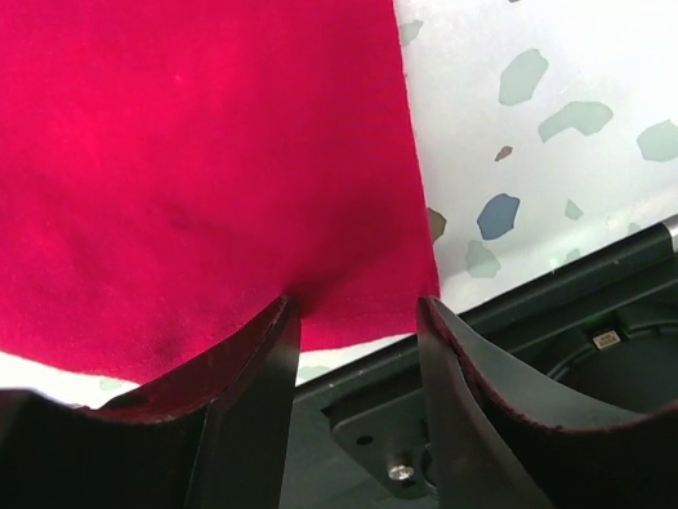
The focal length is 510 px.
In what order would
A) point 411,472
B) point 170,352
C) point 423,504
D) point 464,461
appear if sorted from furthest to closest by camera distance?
1. point 423,504
2. point 411,472
3. point 170,352
4. point 464,461

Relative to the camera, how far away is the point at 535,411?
6.8 centimetres

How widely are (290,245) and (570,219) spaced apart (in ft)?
0.273

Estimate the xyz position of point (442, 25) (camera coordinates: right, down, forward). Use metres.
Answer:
(0.023, -0.051, 0.111)

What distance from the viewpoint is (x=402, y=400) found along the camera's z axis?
0.592 feet

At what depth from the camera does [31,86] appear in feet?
0.363

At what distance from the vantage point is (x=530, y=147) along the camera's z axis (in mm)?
132

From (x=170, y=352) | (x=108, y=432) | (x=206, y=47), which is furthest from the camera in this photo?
(x=170, y=352)

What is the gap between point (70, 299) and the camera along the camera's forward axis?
0.144 meters

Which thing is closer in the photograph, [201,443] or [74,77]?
[201,443]

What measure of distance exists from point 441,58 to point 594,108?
44mm

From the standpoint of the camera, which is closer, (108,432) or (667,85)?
(108,432)

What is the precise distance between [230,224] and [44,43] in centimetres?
5.7

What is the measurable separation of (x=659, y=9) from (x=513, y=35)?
0.035 m

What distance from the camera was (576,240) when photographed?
154mm

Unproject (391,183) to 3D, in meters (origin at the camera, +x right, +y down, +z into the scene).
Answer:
(0.014, -0.019, 0.134)

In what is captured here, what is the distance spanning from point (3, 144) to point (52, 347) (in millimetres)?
62

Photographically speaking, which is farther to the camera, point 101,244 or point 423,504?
point 423,504

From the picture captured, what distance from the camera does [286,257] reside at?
0.144 m

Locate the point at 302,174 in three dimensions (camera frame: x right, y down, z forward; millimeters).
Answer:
(-9, -20, 130)

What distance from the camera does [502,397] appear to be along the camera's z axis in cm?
7.5

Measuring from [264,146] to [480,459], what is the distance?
8.5 centimetres

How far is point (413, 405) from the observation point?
18.3 centimetres
